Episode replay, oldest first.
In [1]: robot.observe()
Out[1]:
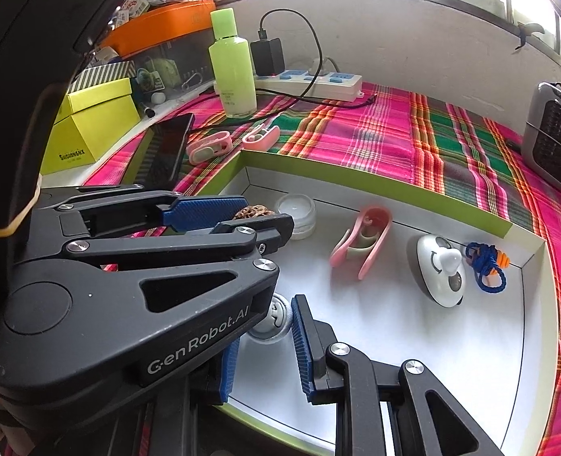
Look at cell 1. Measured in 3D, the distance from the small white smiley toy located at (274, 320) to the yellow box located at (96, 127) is 41 centimetres.
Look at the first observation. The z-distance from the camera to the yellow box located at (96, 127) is 30 centimetres.
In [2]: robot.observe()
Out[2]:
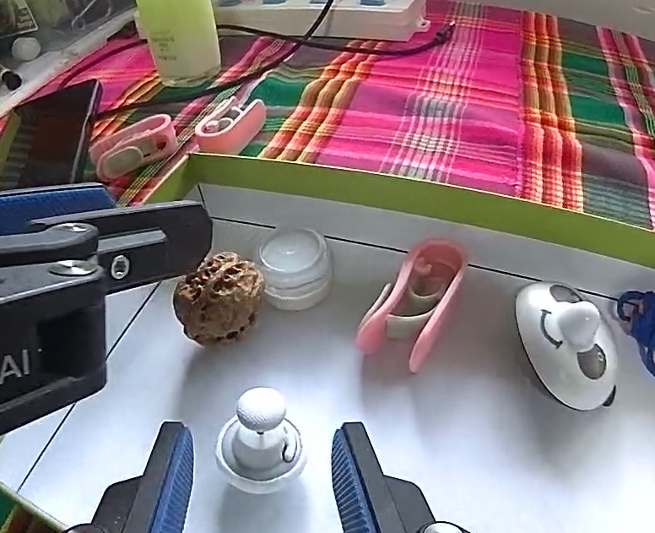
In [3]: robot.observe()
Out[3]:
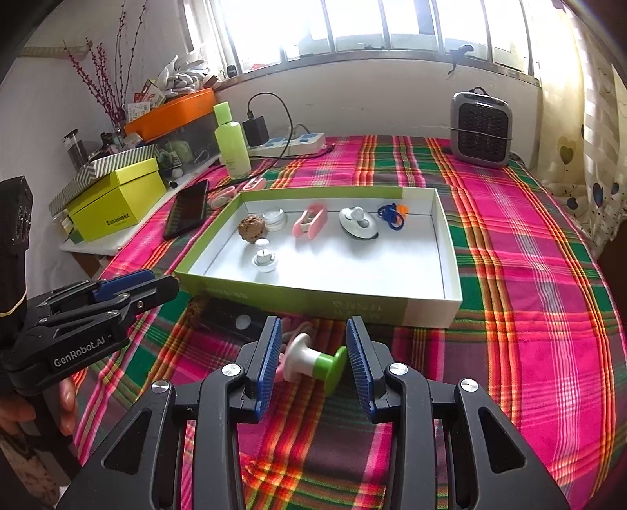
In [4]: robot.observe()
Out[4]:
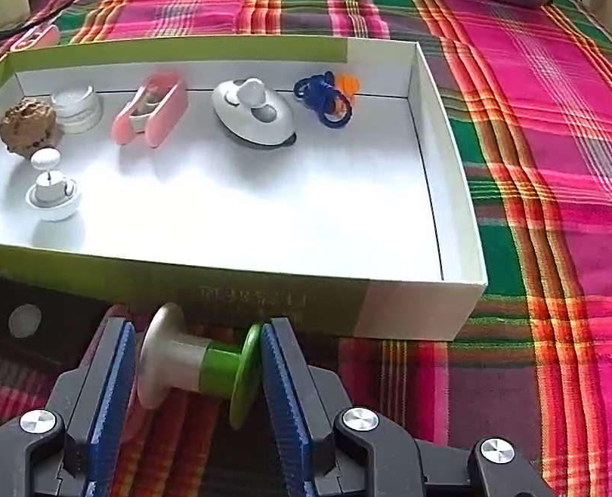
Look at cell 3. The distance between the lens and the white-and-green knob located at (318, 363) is 14 centimetres.
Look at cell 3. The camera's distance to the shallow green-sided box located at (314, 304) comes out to 17 centimetres.
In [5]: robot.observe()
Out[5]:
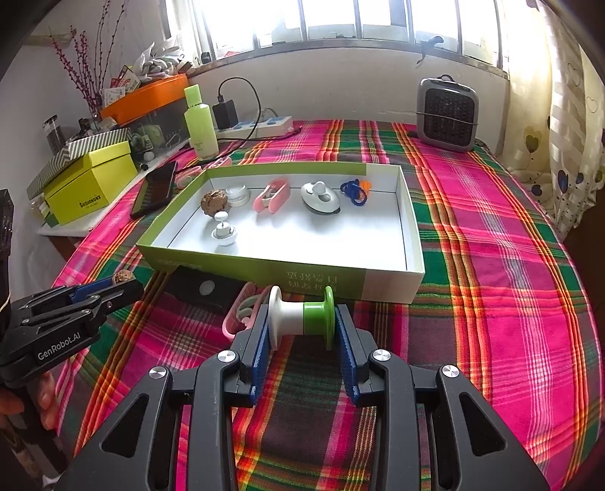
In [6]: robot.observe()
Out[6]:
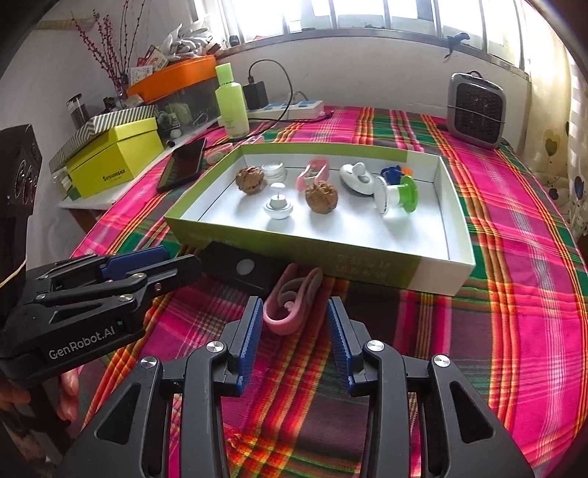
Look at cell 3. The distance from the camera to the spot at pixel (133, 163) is 40 centimetres.
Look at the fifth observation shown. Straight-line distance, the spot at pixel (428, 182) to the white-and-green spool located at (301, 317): 25 centimetres.
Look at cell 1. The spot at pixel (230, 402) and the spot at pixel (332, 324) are 7 centimetres apart.
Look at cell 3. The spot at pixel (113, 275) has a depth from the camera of 30 centimetres.
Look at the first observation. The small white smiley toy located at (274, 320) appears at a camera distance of 11 centimetres.
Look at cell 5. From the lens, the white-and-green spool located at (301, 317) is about 11 centimetres away.
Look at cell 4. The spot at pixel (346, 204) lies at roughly 20 centimetres from the camera.
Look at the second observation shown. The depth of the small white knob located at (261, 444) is 13 centimetres.
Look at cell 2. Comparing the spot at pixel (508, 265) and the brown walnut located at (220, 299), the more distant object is the spot at pixel (508, 265).
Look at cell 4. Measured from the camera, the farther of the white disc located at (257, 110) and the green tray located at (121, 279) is the white disc.
